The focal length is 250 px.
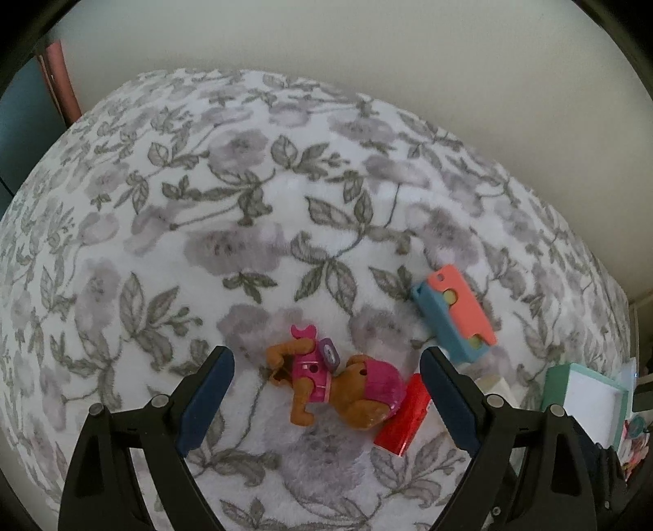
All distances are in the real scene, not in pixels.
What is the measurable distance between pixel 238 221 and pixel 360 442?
177 millimetres

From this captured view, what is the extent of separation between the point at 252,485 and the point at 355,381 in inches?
3.90

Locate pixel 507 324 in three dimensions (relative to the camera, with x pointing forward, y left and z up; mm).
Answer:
(171, -156, -37)

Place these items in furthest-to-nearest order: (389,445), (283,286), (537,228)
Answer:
(537,228) → (283,286) → (389,445)

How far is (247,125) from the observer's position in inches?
8.97

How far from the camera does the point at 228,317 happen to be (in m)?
0.153

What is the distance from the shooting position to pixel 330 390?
0.123 m

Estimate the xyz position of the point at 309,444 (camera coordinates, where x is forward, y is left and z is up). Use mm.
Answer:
(129, 10, -100)

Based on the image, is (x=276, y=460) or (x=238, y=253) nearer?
(x=276, y=460)

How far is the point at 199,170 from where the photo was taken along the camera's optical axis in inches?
7.77

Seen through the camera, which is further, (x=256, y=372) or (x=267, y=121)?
(x=267, y=121)

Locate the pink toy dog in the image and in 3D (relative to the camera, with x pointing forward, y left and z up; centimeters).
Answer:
(335, 382), at (12.6, -0.5, -5.4)

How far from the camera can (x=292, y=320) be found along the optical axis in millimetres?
158

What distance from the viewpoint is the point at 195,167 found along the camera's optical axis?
199 mm

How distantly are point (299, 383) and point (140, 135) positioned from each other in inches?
13.53

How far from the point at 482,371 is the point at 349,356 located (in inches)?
4.27

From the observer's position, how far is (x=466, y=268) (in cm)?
18.3

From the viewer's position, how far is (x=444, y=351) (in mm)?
152

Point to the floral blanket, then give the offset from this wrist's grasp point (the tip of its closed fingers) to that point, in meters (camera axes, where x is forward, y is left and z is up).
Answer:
[245, 204], offset (0.056, 0.063, 0.095)
